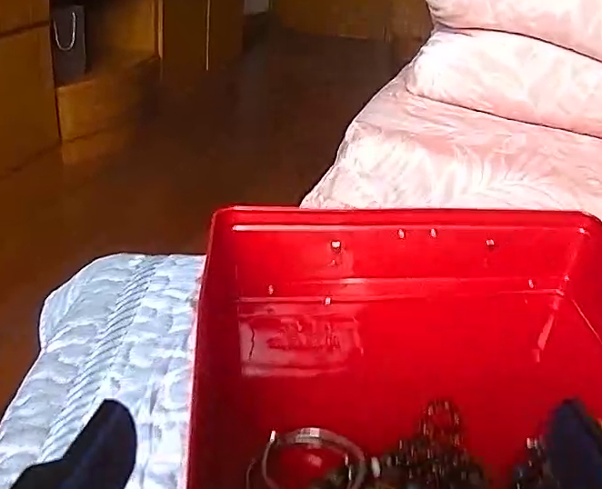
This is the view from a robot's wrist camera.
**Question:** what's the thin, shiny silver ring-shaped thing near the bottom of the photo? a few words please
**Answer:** looks like a bangle or bracelet

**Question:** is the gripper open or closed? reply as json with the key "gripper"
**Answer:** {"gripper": "open"}

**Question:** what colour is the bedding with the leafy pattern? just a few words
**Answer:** pale pink and white

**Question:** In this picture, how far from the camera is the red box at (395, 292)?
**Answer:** Its depth is about 0.358m.

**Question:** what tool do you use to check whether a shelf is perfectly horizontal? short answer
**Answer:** a spirit level

